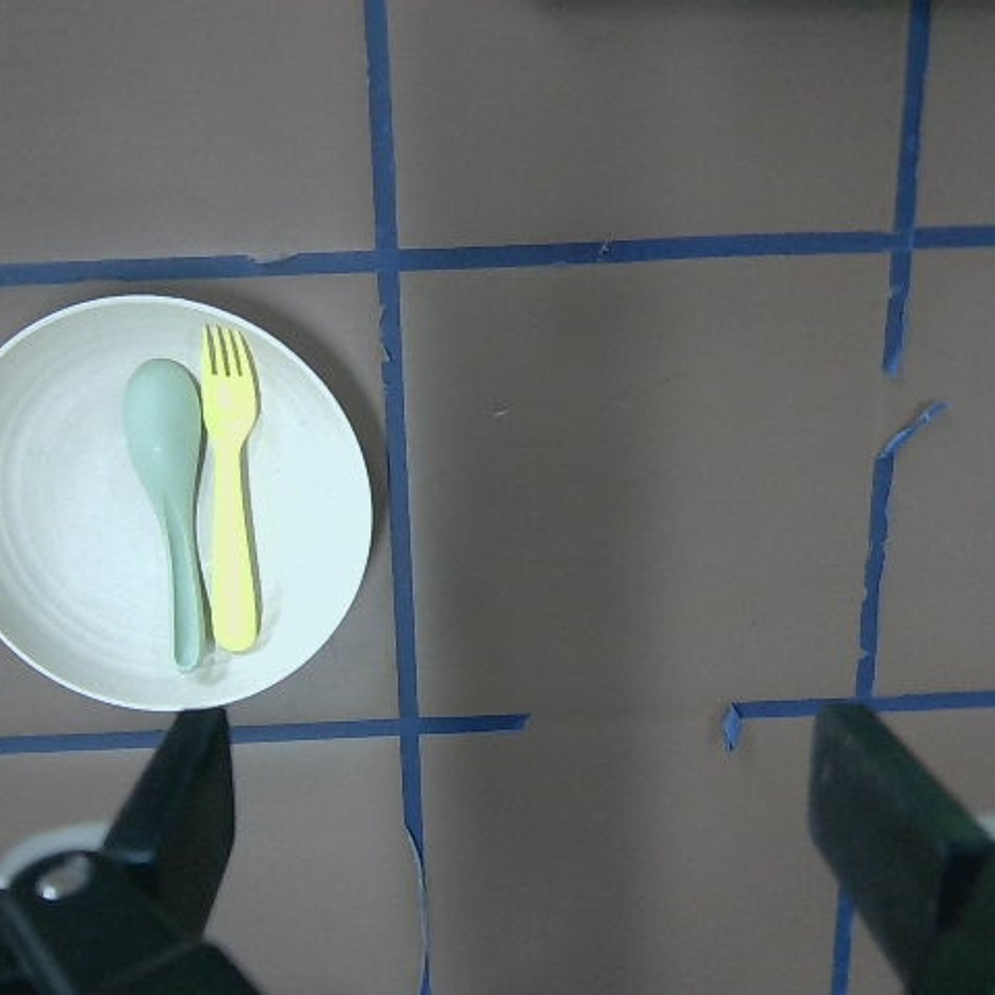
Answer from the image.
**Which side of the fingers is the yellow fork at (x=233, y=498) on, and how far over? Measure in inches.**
The side offset from the fingertips to the yellow fork at (x=233, y=498) works out to 4.8 in to the left.

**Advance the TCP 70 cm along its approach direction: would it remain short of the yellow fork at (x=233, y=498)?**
No.

